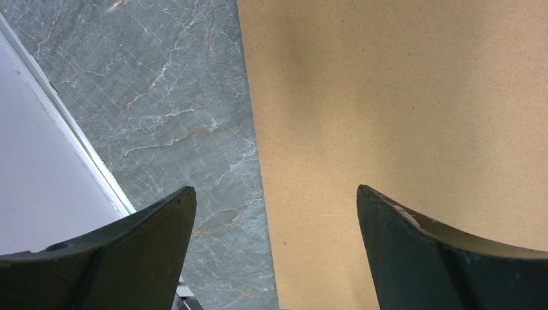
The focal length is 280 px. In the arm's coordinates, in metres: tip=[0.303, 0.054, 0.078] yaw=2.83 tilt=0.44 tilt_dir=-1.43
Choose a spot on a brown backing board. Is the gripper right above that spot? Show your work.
Brown backing board: at (398, 84)
Where the gripper would land: (294, 139)
Gap right in the image ≈ 0.066 m
Gap up in the image ≈ 0.043 m
Image right, in the arm's axes = (cos(yaw), sin(yaw)) = (cos(2.83), sin(2.83)) = (-0.952, 0.307)
Image up, in the arm's axes = (-sin(yaw), cos(yaw)) = (-0.307, -0.952)
Move = gap right · image right + gap up · image up = 0.066 · (-0.952, 0.307) + 0.043 · (-0.307, -0.952) = (-0.076, -0.021) m
Goal = tip + move = (0.303, 0.054) + (-0.076, -0.021) = (0.227, 0.033) m
Distance to move = √((-0.076)² + (-0.021)²) = 0.079 m
Lined up (within 0.02 m)? 0.079 ≥ 0.02, so no
